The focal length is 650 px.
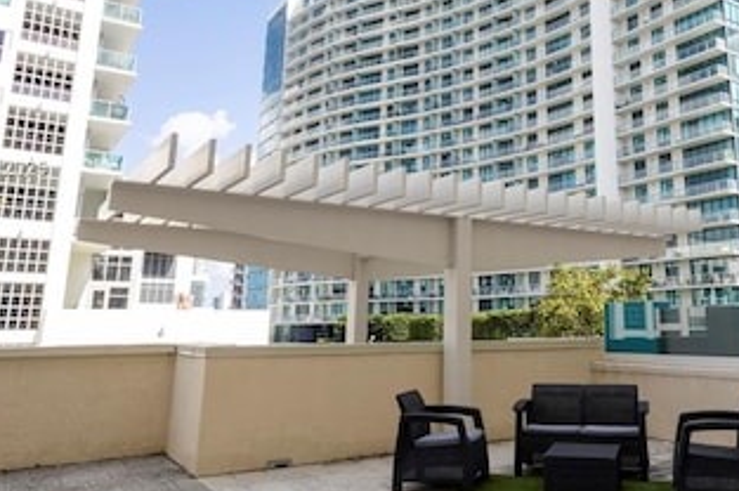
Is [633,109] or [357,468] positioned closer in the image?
[357,468]

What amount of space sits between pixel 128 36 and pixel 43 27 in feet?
14.3

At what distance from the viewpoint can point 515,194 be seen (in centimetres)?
938

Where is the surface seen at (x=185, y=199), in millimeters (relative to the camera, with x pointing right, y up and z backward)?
(-2162, 622, -8656)

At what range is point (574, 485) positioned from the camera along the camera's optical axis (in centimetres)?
638

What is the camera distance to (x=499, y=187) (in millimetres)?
9459

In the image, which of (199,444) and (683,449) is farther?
(199,444)

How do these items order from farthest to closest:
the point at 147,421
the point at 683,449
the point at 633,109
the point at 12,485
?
the point at 633,109 → the point at 147,421 → the point at 12,485 → the point at 683,449

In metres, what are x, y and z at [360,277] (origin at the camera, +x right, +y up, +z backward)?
(-0.06, -0.55, -12.85)

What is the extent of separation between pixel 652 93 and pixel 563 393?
145 feet

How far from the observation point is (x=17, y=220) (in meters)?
30.4

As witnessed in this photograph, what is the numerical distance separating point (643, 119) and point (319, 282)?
4147 cm

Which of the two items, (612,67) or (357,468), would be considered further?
(612,67)

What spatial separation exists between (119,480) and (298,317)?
230ft

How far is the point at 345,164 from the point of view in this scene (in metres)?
8.31

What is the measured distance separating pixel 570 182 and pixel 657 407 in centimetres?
4598

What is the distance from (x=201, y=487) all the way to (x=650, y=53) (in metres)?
47.3

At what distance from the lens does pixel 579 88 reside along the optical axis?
52303 mm

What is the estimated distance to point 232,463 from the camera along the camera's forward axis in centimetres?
825

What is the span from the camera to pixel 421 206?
30.5 ft

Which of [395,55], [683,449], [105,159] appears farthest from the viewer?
[395,55]

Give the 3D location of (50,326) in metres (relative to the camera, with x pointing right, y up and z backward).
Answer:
(-12.85, -3.13, -31.31)

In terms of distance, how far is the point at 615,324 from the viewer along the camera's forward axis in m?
10.5
